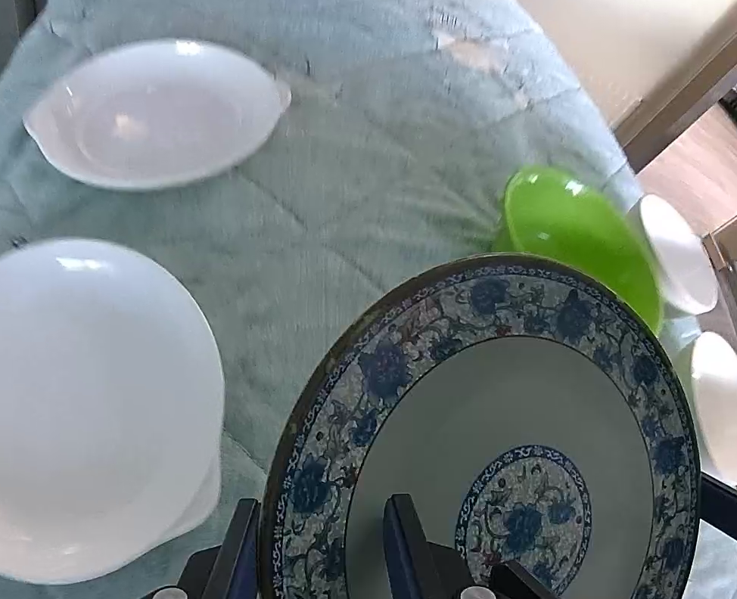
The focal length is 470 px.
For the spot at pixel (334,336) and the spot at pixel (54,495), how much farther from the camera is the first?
By about 78 millimeters.
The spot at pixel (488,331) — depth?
Roughly 133 millimeters from the viewpoint.
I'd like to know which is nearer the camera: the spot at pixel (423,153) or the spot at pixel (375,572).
The spot at pixel (375,572) sits closer.
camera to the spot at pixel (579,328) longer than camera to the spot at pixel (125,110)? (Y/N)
N
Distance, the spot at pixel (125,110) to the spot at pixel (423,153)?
Around 196 millimeters, point to point.
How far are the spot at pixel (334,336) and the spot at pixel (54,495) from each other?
145 millimeters
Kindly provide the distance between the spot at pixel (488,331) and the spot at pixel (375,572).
About 74 millimeters, straight-line.
